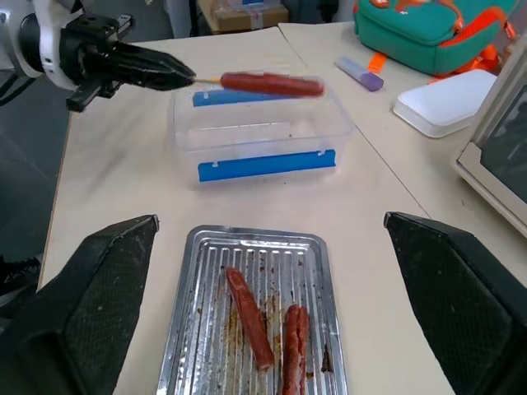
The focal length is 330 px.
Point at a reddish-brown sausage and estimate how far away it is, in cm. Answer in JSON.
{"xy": [297, 320], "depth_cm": 26.0}
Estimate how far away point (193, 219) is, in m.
0.340
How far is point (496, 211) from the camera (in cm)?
36.3
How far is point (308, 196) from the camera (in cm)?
37.2
